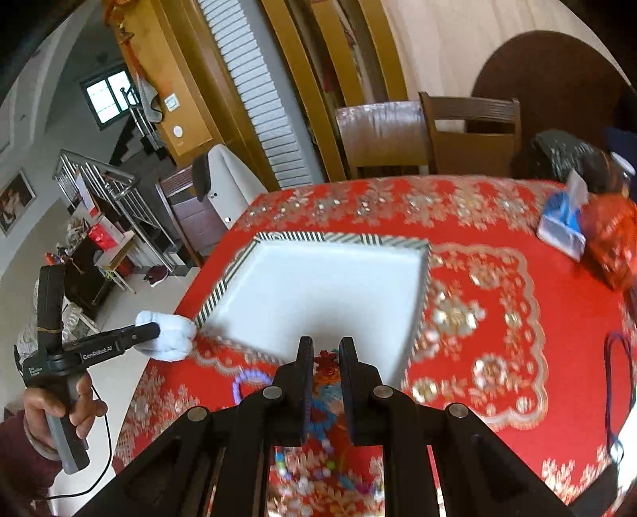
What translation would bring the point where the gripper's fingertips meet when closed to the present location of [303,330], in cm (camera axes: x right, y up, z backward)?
(-2.5, -3.0, -20.6)

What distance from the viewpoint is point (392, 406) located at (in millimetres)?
70

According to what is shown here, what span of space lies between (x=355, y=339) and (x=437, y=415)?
0.238 meters

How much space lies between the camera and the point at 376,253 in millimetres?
388

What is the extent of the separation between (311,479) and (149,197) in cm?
231.2

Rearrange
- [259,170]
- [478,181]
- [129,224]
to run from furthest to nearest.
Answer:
[129,224] > [259,170] > [478,181]

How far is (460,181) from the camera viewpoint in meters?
0.474

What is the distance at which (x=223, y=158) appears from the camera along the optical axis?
780 mm

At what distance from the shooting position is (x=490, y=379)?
0.216 metres

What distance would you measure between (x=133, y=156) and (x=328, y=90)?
2.975 meters

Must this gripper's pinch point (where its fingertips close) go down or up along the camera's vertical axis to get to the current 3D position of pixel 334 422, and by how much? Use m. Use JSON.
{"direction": "down", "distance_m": 0.119}

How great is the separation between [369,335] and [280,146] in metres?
1.031

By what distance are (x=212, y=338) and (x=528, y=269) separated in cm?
51.5

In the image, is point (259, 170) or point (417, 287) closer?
point (417, 287)

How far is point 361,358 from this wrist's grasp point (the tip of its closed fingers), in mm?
171

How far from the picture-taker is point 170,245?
6.748 feet

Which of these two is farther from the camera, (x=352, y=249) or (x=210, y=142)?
(x=210, y=142)

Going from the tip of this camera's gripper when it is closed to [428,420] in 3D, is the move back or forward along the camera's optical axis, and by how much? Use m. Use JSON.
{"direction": "back", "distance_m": 0.063}

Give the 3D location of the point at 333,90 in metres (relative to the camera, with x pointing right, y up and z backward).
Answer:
(0.057, 0.866, -0.860)

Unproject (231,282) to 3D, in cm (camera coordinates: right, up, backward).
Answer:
(-16.3, -0.1, -42.5)

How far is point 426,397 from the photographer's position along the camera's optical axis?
23.1cm

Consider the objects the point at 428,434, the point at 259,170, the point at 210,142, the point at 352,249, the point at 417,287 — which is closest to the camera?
the point at 428,434

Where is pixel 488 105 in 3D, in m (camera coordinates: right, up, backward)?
(0.579, 0.612, -0.532)

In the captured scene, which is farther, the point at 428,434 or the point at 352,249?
the point at 352,249

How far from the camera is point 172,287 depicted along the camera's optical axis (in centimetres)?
192.9

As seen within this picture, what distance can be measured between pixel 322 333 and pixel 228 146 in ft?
3.427

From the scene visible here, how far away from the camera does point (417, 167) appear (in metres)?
0.904
